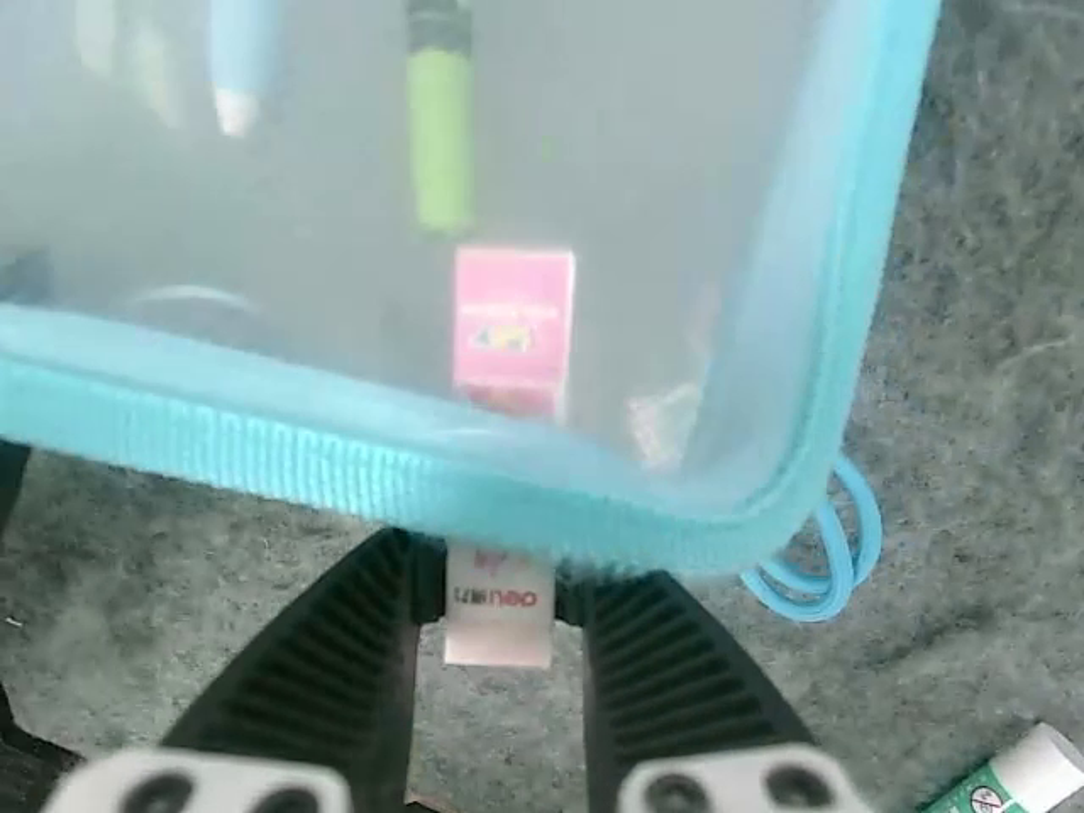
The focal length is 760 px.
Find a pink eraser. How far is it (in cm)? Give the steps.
Location: (500, 625)
Edge pixels: (446, 603), (554, 608)
Apparent size = sqrt((554 - 446)^2 + (608 - 603)^2) = 108 px
Physical size: about 1.7 cm
Distance from the camera = focal length * physical size / apparent size = 760 * 1.7 / 108 = 12.0 cm
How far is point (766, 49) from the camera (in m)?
0.170
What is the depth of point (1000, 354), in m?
0.200
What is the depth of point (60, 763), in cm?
26.5
